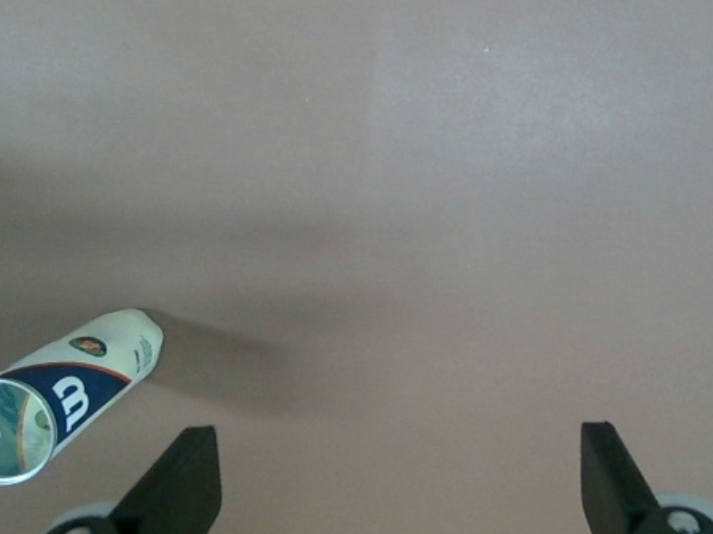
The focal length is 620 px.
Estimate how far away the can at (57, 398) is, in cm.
51.2
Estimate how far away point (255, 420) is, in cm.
64.0
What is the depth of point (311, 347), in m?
0.636
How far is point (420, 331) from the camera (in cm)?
63.9
